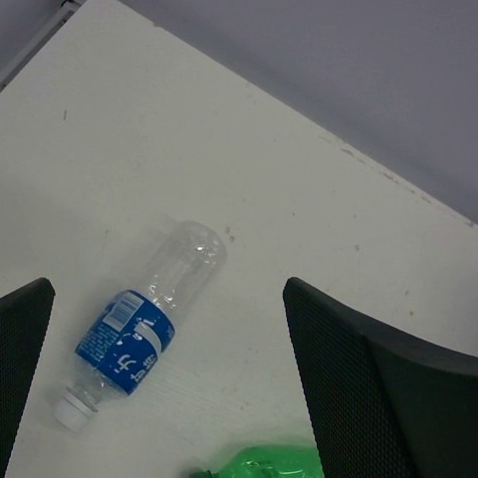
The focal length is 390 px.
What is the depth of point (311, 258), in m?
0.48
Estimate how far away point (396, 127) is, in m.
0.56
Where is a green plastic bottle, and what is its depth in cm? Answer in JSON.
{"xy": [276, 460], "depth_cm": 34.6}
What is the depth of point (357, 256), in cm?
50.1
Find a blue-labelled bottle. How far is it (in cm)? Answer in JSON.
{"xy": [130, 334], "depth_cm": 31.5}
